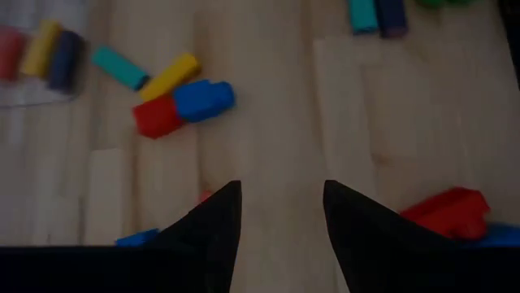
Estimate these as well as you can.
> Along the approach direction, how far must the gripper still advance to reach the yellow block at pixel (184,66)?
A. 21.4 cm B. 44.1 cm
A. 21.4 cm
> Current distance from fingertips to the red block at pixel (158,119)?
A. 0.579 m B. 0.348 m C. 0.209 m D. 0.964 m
C. 0.209 m
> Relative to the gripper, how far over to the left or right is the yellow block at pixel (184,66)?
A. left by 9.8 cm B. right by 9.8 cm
A. left by 9.8 cm
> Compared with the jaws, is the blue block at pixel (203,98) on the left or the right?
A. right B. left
B. left
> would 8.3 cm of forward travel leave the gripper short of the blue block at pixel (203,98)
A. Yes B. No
A. Yes
